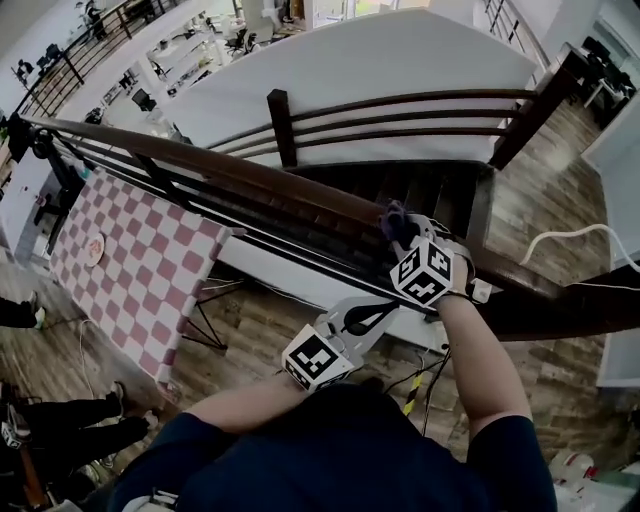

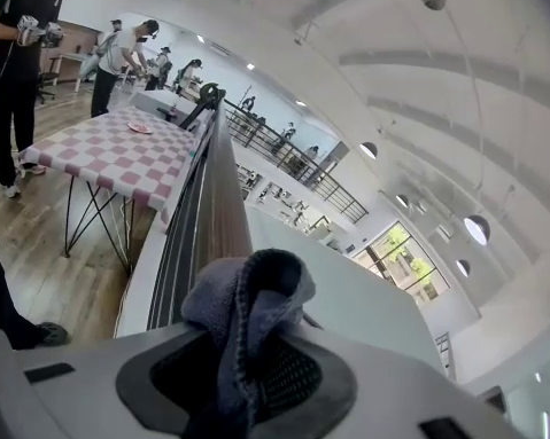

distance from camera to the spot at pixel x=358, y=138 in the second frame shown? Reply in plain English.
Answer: Looks like 4882 millimetres.
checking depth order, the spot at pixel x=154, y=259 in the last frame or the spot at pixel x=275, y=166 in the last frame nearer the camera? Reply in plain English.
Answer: That's the spot at pixel x=154, y=259 in the last frame.
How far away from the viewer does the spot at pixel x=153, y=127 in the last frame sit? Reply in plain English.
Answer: Close to 931 millimetres.
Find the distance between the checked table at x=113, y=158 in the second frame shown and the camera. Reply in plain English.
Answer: 508 millimetres or so.
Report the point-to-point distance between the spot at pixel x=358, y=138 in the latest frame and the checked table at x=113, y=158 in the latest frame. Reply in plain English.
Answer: Around 5803 millimetres, point to point.
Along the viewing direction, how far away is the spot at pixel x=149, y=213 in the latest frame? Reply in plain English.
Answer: Maybe 1328 millimetres.
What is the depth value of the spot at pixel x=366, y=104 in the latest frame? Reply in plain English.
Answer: Roughly 4333 millimetres.
